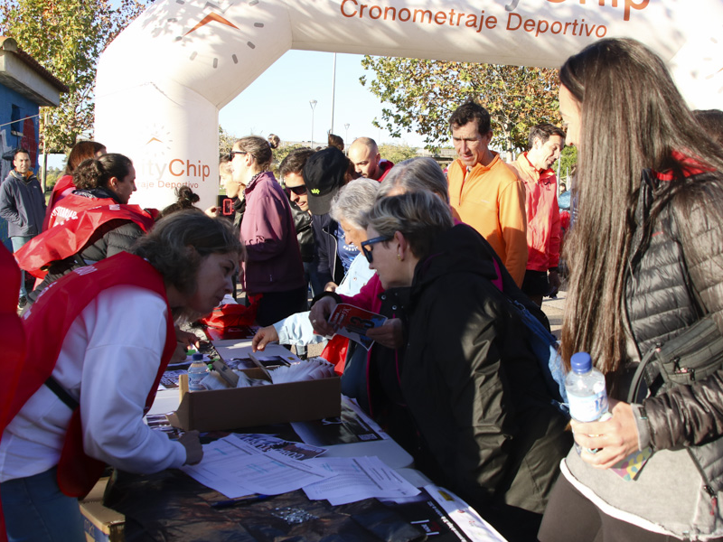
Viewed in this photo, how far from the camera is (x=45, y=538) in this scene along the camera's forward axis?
1812 millimetres

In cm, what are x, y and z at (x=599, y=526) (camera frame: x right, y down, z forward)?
(61, 65, 163)

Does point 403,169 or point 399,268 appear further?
point 403,169

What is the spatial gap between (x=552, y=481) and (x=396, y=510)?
0.56m

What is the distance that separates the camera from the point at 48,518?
1.82m

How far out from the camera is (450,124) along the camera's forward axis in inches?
175

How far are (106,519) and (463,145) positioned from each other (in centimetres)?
341

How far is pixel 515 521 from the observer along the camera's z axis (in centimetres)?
199

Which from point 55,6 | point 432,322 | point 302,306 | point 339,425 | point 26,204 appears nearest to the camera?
point 432,322

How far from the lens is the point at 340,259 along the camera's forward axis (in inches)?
193

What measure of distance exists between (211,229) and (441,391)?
87 cm

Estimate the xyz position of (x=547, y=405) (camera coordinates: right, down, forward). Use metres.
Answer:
(0.60, 0.43, 2.06)

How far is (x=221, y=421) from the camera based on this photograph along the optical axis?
91.5 inches

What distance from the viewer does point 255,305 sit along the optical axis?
471 centimetres

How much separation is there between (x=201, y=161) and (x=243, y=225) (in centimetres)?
211

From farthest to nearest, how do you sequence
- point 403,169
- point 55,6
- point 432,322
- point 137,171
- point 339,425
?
point 55,6
point 137,171
point 403,169
point 339,425
point 432,322

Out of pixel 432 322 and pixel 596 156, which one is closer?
pixel 596 156

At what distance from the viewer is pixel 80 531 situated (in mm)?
1902

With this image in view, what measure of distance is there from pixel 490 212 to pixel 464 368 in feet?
8.11

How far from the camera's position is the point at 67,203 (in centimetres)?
379

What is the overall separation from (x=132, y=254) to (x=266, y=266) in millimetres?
2701

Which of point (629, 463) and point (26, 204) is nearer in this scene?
point (629, 463)

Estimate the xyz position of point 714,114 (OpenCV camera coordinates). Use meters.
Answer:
(1.59, -0.71, 2.84)
